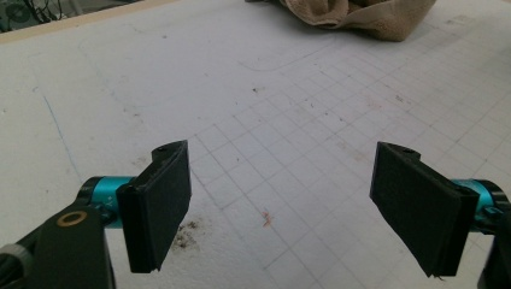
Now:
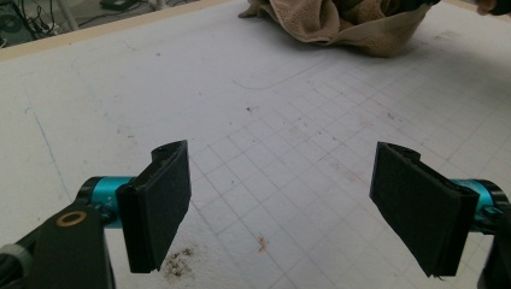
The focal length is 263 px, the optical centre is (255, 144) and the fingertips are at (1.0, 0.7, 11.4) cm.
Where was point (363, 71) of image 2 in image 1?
[372, 55]
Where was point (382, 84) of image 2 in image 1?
[391, 68]
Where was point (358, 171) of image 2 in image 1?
[365, 151]
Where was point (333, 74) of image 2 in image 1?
[341, 57]
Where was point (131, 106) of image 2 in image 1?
[138, 86]
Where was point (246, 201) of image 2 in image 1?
[251, 178]
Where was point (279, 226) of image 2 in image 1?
[284, 203]
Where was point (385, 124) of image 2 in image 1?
[394, 106]
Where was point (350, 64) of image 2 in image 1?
[358, 47]
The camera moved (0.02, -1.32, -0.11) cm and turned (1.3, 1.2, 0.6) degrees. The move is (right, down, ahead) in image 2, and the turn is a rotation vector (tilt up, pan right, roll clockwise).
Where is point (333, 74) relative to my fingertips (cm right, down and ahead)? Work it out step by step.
Match in image 1: (341, 57)
Lens distortion: small
Corrected for the turn = (341, 57) rotated by (-1.3, -1.2, -0.6) degrees = (333, 63)
Shift in y = 63 - 74 = -11 px
Pixels from centre = 63 - 144 = -81 px
Depth = (focal length · move down - pixels from centre · move ahead) / shift = (263 · (-1.32) - (-81) · (-0.11)) / (-11) = (-347.16 - 8.91) / (-11) = -356.07 / (-11) = 32.4 cm
Right of the camera ≈ 9.6 cm
Down from the camera ≈ -8.8 cm
From the fingertips = (right, down, depth) - fingertips = (9.6, -8.8, 32.4) - (1.0, 0.7, 11.4) = (8.6, -9.5, 21.0) cm
Would the fingertips close on that exact spot? no
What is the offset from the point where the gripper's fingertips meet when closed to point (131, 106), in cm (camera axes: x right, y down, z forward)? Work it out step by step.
Match in image 1: (138, 86)
Lens distortion: small
Corrected for the turn = (138, 86) rotated by (-1.3, -1.2, -0.6) degrees = (131, 93)
Shift in y = 93 - 106 = -13 px
Pixels from centre = 93 - 144 = -51 px
Depth = (focal length · move down - pixels from centre · move ahead) / shift = (263 · (-1.32) - (-51) · (-0.11)) / (-13) = (-347.16 - 5.61) / (-13) = -352.77 / (-13) = 27.1 cm
Right of the camera = (x - centre x) · depth / focal length = (131 - 255) · 27.1 / 263 = -12.8 cm
Down from the camera = (y - centre y) · depth / focal length = (106 - 144) · 27.1 / 263 = -3.9 cm
From the fingertips = (right, down, depth) - fingertips = (-12.8, -3.9, 27.1) - (1.0, 0.7, 11.4) = (-13.8, -4.6, 15.7) cm
Would the fingertips close on that exact spot? no
